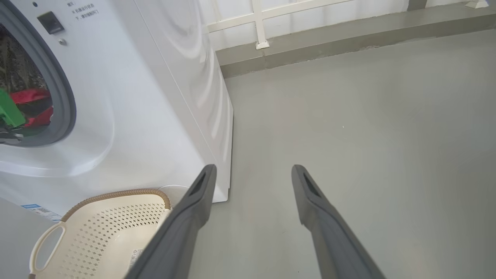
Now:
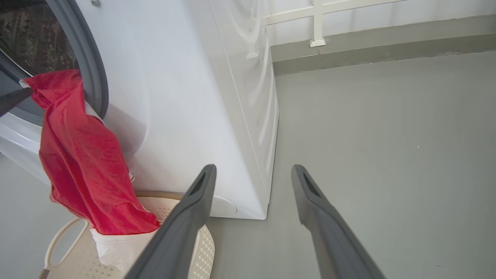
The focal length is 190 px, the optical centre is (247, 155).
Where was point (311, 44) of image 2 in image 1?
[257, 46]
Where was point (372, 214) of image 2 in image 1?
hidden
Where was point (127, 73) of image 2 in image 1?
[92, 92]
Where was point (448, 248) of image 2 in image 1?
[362, 198]
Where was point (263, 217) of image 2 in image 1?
[225, 199]
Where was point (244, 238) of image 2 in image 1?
[211, 219]
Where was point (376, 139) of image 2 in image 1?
[312, 124]
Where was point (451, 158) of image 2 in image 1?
[366, 132]
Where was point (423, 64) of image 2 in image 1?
[349, 59]
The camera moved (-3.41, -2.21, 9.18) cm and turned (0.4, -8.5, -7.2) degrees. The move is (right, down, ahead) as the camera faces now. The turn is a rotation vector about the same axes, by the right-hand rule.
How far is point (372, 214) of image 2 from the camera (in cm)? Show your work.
In image 1: hidden, so can't triangulate
Depth by eye ≈ 40.9 cm
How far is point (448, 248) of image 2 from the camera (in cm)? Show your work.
In image 1: (362, 198)
Lens distortion: too large to triangulate
Depth by eye ≈ 33.1 cm
